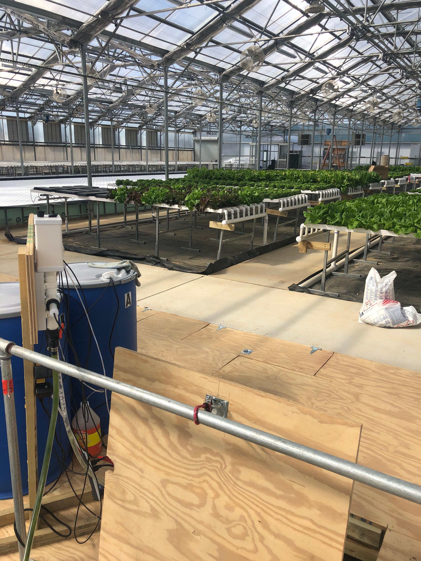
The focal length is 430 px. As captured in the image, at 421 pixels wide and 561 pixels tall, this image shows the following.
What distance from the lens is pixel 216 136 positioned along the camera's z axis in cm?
3681

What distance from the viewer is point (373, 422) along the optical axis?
288 centimetres

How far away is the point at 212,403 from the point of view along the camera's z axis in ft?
5.58

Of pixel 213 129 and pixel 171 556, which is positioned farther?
pixel 213 129

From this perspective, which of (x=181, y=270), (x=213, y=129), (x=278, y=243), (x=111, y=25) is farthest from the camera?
(x=213, y=129)

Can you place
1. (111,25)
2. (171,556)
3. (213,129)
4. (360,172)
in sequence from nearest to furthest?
(171,556) → (111,25) → (360,172) → (213,129)

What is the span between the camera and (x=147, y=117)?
90.6 ft

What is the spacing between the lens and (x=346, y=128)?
33.6 m

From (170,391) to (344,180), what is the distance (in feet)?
37.3

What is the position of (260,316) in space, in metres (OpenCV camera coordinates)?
(0.58, 0.41, 5.00)

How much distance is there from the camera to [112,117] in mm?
23250

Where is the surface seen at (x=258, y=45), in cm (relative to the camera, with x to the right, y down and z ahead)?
(107, -525, 972)

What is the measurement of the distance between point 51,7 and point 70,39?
75cm

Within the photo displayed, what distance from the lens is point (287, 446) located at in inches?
44.9

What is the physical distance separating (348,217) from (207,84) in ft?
44.7

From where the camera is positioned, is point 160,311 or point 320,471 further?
point 160,311

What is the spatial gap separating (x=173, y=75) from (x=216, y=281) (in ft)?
41.7

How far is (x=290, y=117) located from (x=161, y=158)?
15561 mm

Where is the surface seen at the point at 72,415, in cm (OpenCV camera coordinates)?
(-83, 82, 262)

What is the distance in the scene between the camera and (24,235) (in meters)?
9.84

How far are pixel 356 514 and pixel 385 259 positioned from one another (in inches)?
262

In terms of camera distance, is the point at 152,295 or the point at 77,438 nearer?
the point at 77,438

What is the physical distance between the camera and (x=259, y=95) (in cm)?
1817
